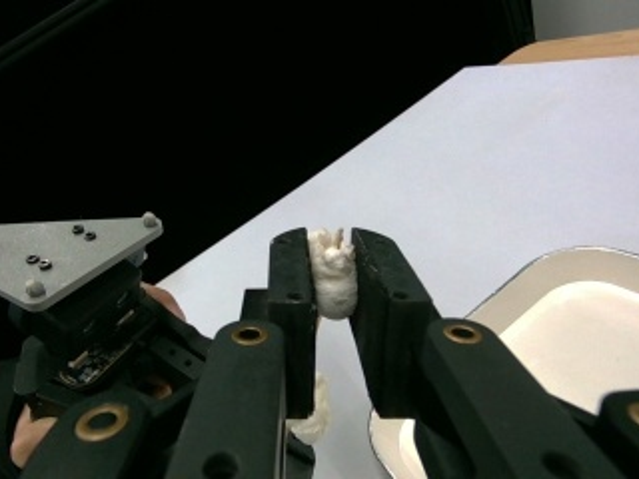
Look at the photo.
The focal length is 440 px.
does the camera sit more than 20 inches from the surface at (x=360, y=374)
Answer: no
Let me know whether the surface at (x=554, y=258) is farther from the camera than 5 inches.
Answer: yes
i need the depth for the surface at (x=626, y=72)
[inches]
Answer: about 14.8 inches
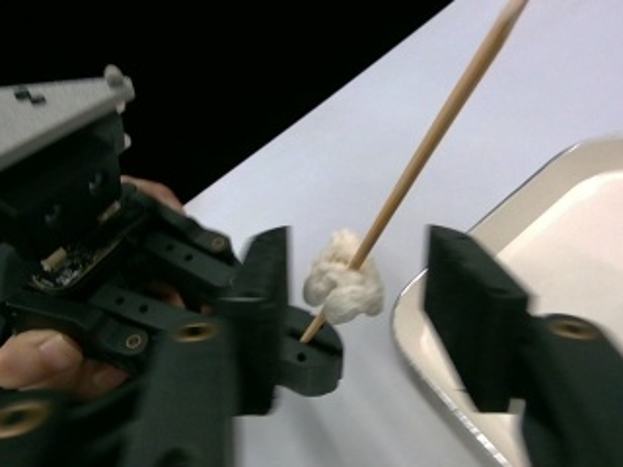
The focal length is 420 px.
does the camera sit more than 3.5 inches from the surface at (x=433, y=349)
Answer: yes
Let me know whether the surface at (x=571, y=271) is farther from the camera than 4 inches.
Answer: yes
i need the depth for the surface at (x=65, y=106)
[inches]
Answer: about 5.2 inches
